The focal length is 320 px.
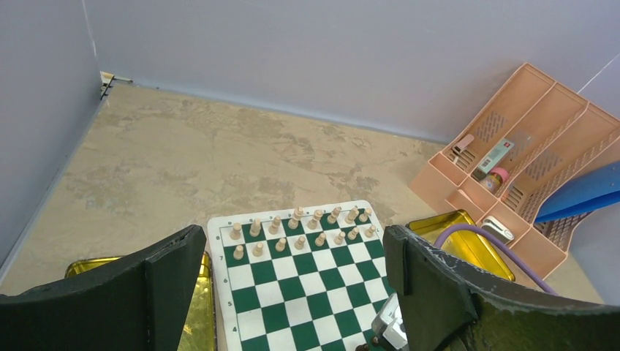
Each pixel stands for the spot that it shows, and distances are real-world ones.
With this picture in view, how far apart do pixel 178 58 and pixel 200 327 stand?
55.4cm

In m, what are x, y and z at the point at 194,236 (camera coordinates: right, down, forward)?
(-0.049, 0.024, 0.129)

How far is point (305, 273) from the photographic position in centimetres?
53.0

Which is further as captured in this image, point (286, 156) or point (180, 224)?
point (286, 156)

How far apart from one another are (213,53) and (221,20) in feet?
0.248

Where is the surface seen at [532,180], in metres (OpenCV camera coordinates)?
(0.578, 0.006, 0.825)

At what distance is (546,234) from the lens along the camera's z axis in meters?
0.771

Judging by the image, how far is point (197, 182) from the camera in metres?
0.583

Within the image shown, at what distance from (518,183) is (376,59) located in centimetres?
52.1

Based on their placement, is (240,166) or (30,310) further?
(240,166)

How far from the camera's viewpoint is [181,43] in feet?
2.174

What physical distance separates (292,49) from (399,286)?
662 millimetres

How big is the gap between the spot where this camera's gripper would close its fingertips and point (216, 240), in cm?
40.9

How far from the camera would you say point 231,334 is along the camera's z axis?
1.432 feet

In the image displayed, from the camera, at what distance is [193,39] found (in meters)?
0.658

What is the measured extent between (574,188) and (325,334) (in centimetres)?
66.2

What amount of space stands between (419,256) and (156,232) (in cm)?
48.8

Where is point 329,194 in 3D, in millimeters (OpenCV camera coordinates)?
(31, 34, 660)

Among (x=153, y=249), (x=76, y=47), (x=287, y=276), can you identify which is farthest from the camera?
(x=76, y=47)

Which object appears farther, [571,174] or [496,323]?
[571,174]

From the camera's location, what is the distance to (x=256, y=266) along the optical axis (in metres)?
0.512

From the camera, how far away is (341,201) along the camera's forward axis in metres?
0.658

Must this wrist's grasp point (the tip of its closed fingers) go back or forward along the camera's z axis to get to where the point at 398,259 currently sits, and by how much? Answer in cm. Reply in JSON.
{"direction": "back", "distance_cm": 2.1}

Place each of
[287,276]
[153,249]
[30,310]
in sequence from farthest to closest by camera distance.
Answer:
[287,276] > [153,249] > [30,310]

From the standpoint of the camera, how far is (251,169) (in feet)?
2.110

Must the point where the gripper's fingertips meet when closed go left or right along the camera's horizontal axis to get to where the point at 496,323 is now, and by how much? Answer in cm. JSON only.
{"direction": "right", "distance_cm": 4.4}

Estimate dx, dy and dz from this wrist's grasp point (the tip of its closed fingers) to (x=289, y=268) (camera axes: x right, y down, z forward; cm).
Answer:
(-3.4, 12.6, 37.8)
